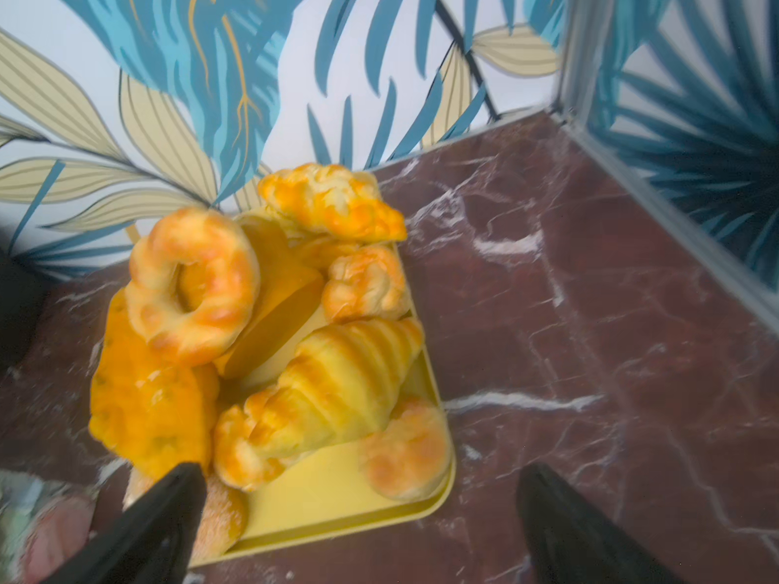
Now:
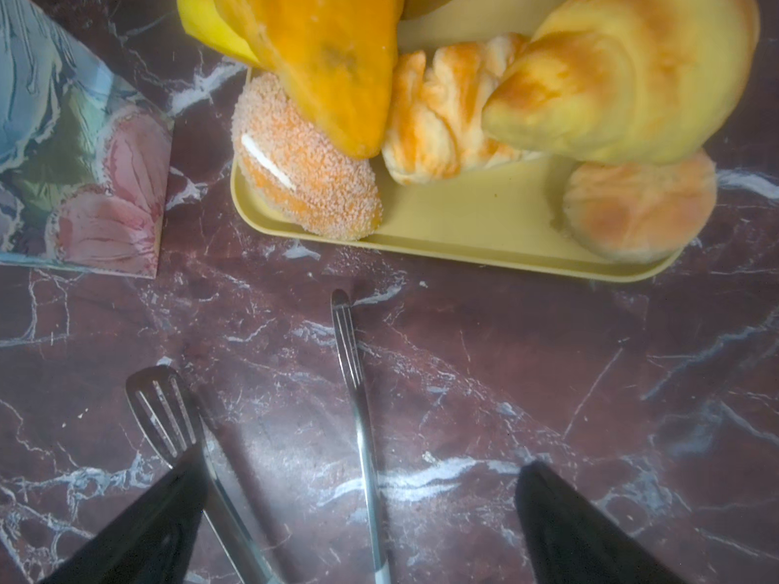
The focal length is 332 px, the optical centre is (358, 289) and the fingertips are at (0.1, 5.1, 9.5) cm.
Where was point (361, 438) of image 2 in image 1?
out of view
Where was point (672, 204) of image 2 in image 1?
[411, 449]
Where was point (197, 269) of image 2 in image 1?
out of view
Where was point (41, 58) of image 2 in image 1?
out of view
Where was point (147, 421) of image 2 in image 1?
out of view
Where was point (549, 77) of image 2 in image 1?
[270, 421]
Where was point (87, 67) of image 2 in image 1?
[22, 487]
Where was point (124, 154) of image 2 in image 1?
[41, 543]
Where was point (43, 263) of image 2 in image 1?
out of view
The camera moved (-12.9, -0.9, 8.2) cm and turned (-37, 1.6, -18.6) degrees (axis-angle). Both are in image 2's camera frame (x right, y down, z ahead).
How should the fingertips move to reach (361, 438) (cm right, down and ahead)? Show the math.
Match in image 1: out of view, so can't triangulate
Estimated depth ~ 21.3 cm
Right of the camera ~ 0.2 cm
Down from the camera ~ 8.9 cm
Offset = (right, down, depth) - fingertips = (0.2, 8.9, 21.3) - (0.1, 5.1, 9.5) = (0.1, 3.8, 11.8) cm
Between the fingers? no
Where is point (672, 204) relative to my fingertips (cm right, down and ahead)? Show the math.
Match in image 1: (411, 449)
Lens distortion: small
Without the rotation = (411, 449) rotated by (37, -1.6, 18.6) degrees = (382, 232)
Shift in x = 382 - 672 = -290 px
Pixels from centre = 382 - 358 = 24 px
Depth = (focal length * move right - pixels from centre * move ahead) / shift = (332 * (-12.9) - 24 * 8.2) / (-290) = (-4282.8 - 196.8) / (-290) = -4479.6 / (-290) = 15.4 cm
Right of the camera ~ 14.7 cm
Down from the camera ~ -3.7 cm
Offset = (right, down, depth) - fingertips = (14.7, -3.7, 15.4) - (0.1, 5.1, 9.5) = (14.6, -8.8, 5.9) cm
Between the fingers? no
